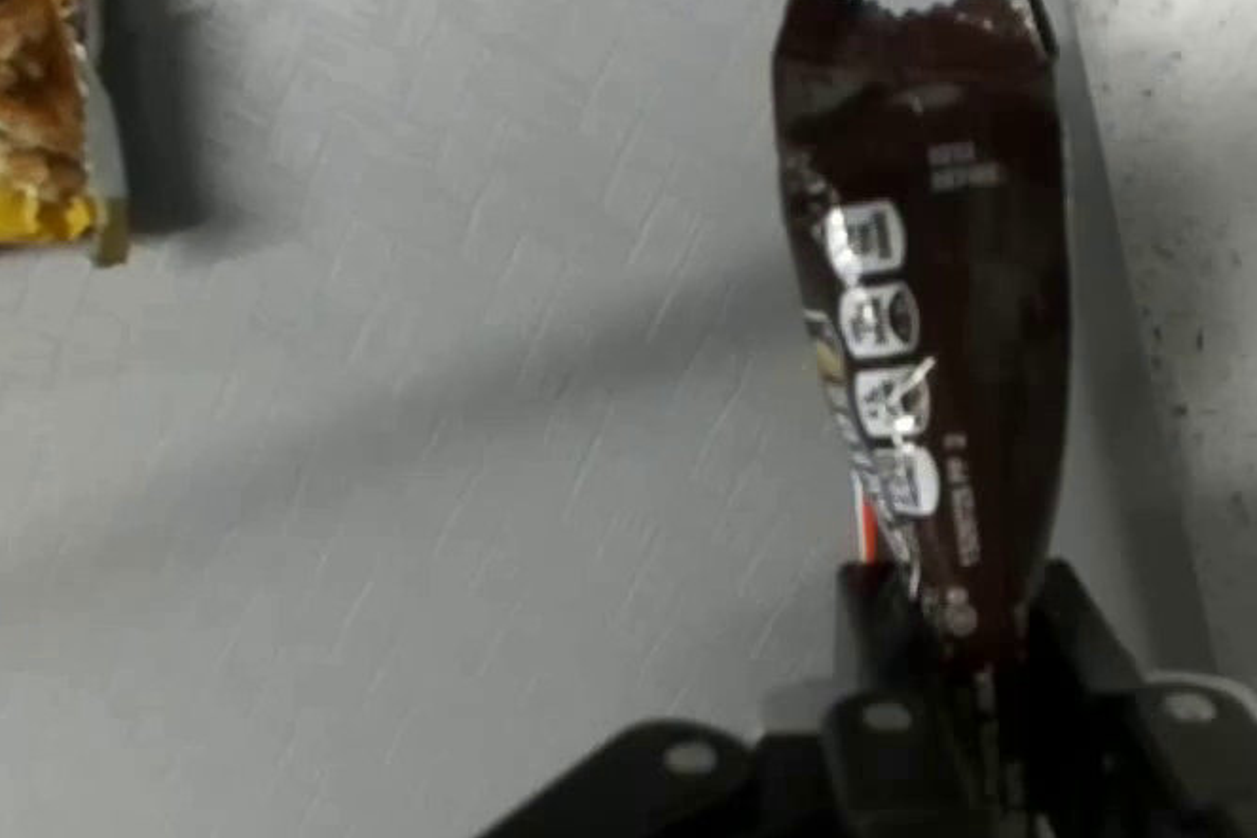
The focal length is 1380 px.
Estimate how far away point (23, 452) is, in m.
0.227
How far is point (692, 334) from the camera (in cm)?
22.5
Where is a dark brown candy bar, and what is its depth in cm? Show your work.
Position in the image: (910, 91)
Endpoints: (910, 13), (957, 671)
Size in the image = √((957 − 910)² + (671 − 13)²) = 660 px
Real size ≈ 6.6 cm
Distance from the camera = focal length × real size ÷ size in the image = 1380 × 6.6 ÷ 660 = 13.8 cm
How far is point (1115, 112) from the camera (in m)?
0.219
